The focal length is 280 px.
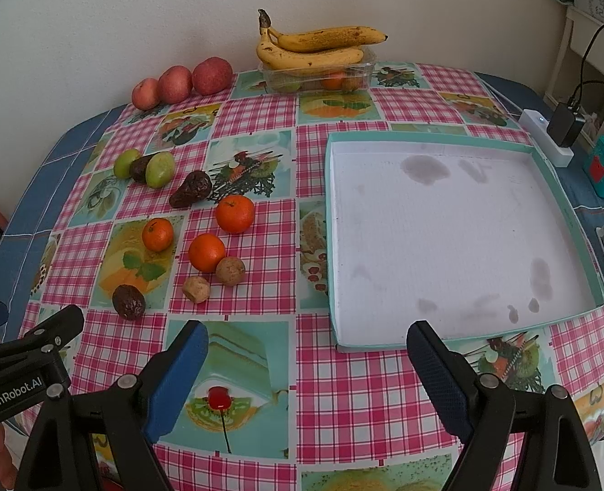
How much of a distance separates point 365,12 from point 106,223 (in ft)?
1.89

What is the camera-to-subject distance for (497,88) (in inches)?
16.08

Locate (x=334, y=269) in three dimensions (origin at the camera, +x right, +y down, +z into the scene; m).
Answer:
(0.027, 0.020, 0.230)

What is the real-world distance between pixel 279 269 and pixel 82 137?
2.122ft

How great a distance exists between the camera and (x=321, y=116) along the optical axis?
1.180 ft

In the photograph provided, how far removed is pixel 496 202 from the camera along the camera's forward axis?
261 millimetres

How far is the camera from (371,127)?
337mm

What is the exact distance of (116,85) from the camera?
0.49 metres

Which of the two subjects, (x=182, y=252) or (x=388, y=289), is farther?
(x=182, y=252)

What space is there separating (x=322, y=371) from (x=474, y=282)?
0.16 metres

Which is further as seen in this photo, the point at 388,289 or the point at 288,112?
the point at 288,112

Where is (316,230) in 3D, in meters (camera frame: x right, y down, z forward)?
(0.015, -0.014, 0.272)

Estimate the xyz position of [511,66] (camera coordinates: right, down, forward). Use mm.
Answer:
(489, -424, 411)

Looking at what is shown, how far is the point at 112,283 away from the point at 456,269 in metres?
0.36

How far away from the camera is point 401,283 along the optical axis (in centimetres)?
23.0

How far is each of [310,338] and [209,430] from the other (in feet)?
0.38

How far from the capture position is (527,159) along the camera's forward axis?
0.28 meters

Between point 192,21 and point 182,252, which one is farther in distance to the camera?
point 192,21

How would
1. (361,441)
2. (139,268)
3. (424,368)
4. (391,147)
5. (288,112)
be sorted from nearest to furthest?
(424,368) → (361,441) → (139,268) → (391,147) → (288,112)

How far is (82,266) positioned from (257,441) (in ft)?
1.00

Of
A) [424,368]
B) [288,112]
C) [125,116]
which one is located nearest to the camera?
[424,368]

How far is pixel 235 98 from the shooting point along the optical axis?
0.44 meters

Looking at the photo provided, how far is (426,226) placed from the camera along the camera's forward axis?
0.838 ft
